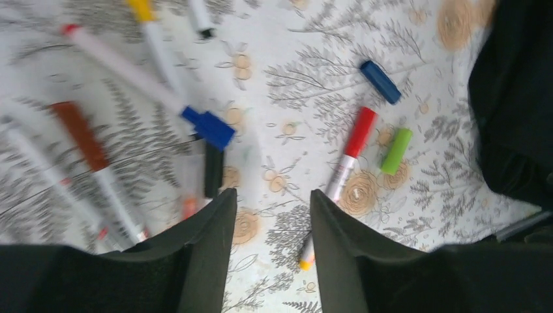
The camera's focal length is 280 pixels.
Sliding the green cap at (392, 161) straight sideways out of the frame, which way is the shorter trip, right or left?
(1) right (2) left

(1) right

Which way should the gripper move sideways to back away from the green cap at (392, 161), left or right, from the camera's view?
(1) right (2) left

(2) left

Pushing the blue cap at (371, 71) from its right side in the image, would it travel toward the middle or the edge of the photo?
(1) the middle (2) the edge

(1) the middle

